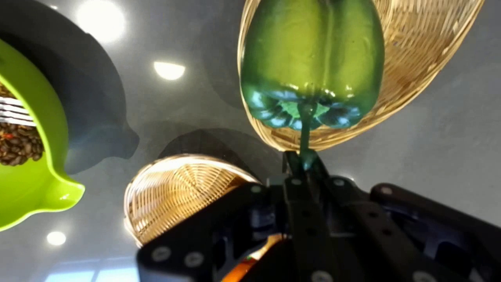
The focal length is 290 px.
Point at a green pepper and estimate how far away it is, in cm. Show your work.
Location: (314, 56)
Endpoints: (241, 65), (382, 65)
Span in pixels = 382 − 241 = 141 px
Real span ≈ 7.2 cm
Distance from the camera = focal length × real span ÷ span in pixels = 290 × 7.2 ÷ 141 = 14.8 cm
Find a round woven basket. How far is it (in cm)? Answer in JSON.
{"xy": [427, 24], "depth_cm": 26.4}
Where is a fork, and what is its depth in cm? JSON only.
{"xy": [14, 116], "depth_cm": 27.8}
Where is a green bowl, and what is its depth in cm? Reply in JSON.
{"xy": [39, 190], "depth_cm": 27.7}
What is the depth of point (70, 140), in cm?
31.7
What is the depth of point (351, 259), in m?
0.09
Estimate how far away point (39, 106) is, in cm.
21.9
